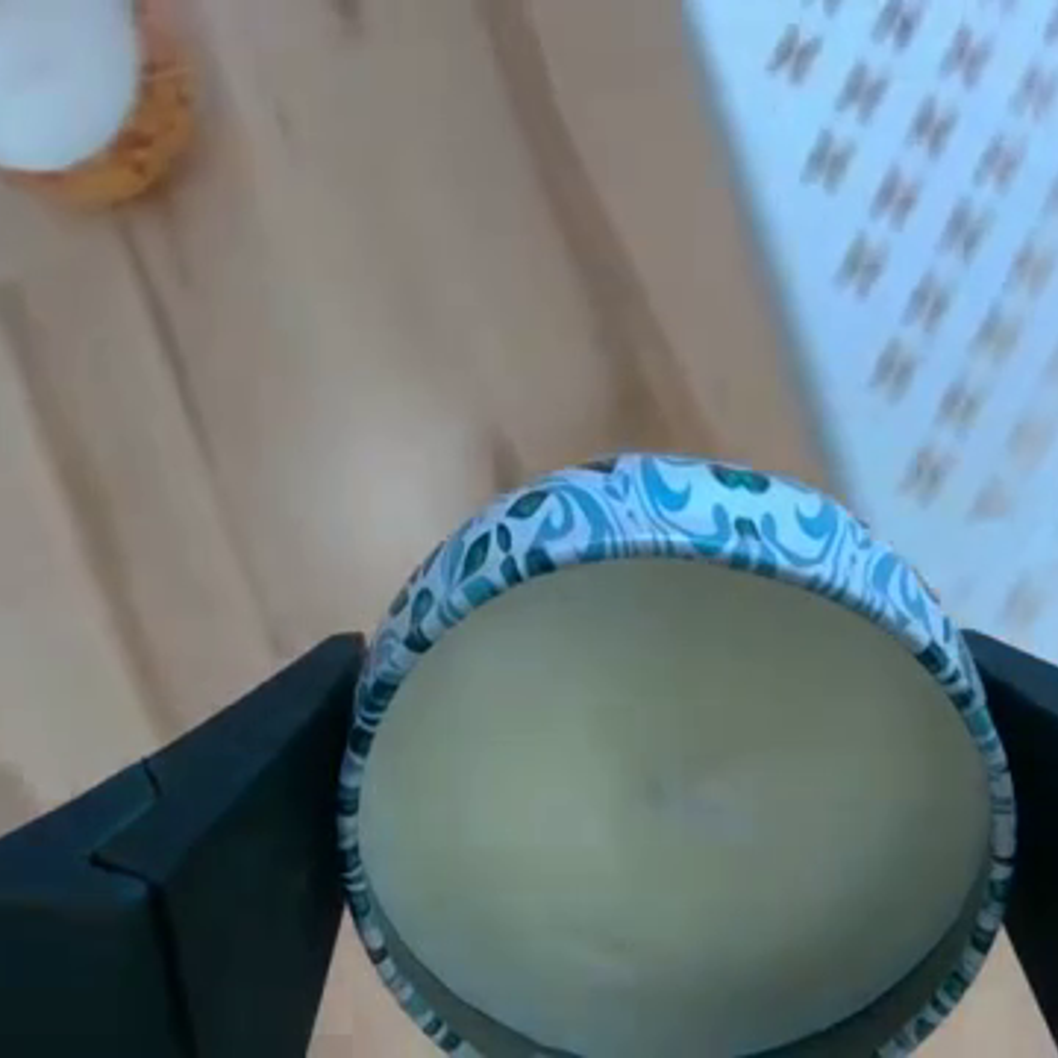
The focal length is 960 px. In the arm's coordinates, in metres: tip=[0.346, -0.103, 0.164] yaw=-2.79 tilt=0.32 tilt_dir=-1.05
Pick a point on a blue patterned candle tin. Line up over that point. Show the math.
Blue patterned candle tin: at (671, 756)
Where the gripper would land: (675, 685)
Error right in the picture ≈ -0.001 m
Error up in the picture ≈ 0.000 m
Picture right, in the arm's axes = (cos(yaw), sin(yaw)) = (cos(-2.79), sin(-2.79)) = (-0.939, -0.344)
Picture up, in the arm's axes = (-sin(yaw), cos(yaw)) = (0.344, -0.939)
Move = error right · picture right + error up · picture up = -0.001 · (-0.939, -0.344) + 0.000 · (0.344, -0.939) = (0.001, 0.000) m
New position = tip + move = (0.346, -0.103) + (0.001, 0.000) = (0.347, -0.103) m
Length of the move = √(0.001² + 0.000²) = 0.001 m
Lined up already (within 0.02 m)? 0.001 < 0.02, so yes
